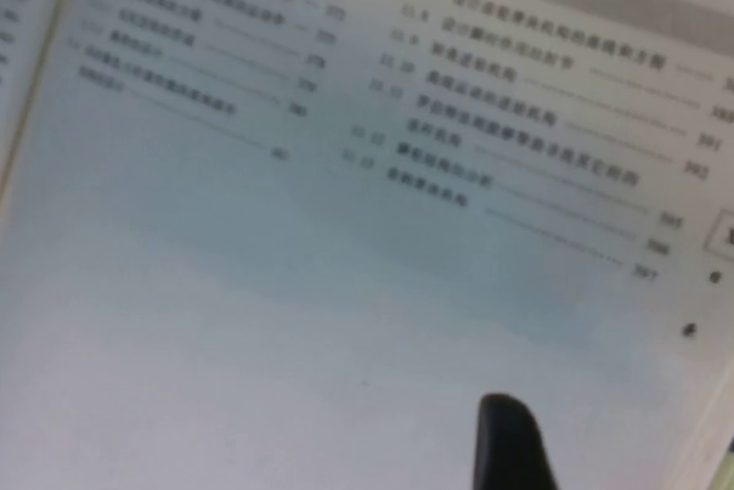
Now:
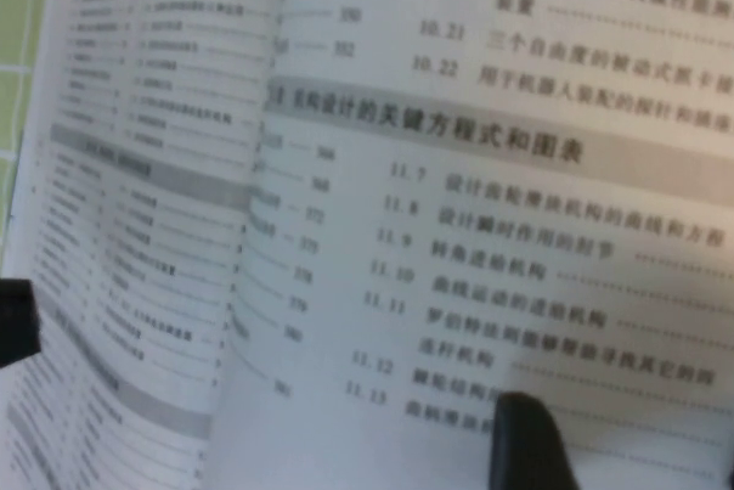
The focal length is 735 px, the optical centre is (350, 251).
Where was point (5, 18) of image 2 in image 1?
out of view
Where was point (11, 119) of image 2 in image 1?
out of view
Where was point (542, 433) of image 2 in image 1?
on the gripper
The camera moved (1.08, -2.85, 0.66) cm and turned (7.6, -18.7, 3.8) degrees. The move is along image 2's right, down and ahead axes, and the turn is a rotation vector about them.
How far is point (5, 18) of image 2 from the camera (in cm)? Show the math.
Match in image 1: out of view, so can't triangulate
Depth ≈ 34.4 cm
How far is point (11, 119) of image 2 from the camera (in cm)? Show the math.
Match in image 1: out of view, so can't triangulate
Depth ≈ 33.9 cm
